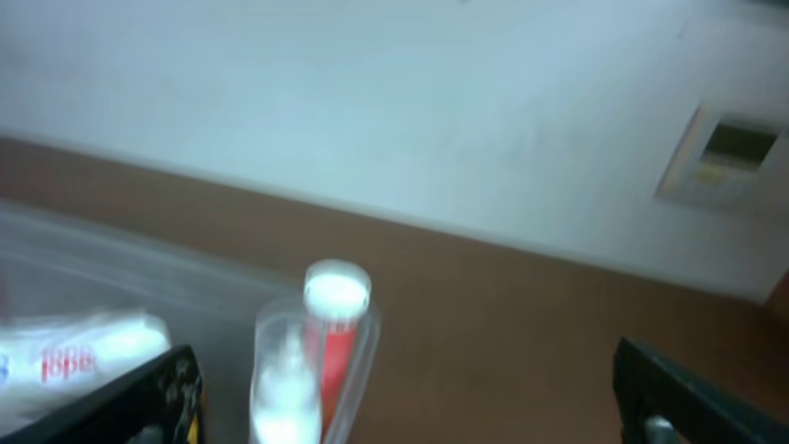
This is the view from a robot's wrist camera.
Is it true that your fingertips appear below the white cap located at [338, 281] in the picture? yes
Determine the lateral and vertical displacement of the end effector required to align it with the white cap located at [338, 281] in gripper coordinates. left by 29 millimeters; down by 48 millimeters
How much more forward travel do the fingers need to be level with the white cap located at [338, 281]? ~109 millimeters
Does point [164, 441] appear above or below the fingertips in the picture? below
